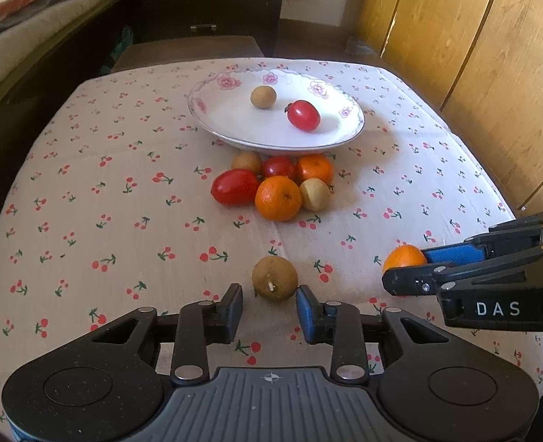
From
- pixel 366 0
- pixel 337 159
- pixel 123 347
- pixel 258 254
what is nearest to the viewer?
pixel 123 347

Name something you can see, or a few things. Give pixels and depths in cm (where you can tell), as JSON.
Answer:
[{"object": "white flowered plate", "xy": [235, 135]}, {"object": "red tomato", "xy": [302, 116], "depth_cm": 26.1}, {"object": "brown round fruit", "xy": [274, 284], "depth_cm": 15.8}, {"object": "wooden cabinet", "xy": [476, 53]}, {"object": "small brown fruit", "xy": [262, 97], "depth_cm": 28.1}]

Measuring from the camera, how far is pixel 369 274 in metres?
0.193

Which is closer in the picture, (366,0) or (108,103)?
(108,103)

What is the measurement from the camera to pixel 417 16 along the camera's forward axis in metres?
0.685

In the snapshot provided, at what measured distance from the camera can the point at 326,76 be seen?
0.403 meters

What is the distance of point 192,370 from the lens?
5.9 centimetres

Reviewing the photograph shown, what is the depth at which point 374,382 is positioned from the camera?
0.182 ft

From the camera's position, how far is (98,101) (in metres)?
0.298

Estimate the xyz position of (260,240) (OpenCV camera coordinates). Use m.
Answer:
(-0.008, 0.014, 0.200)

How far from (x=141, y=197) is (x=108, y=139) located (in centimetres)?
10.3

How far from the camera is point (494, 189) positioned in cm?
28.3

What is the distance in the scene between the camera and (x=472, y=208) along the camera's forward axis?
25.5cm

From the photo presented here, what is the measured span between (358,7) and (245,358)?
1.469 m

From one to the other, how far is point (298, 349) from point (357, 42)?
1.398 meters

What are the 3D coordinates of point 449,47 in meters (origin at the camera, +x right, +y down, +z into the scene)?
(0.573, -0.565, 0.612)

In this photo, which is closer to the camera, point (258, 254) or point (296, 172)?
point (258, 254)

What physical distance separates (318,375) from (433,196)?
26.4cm
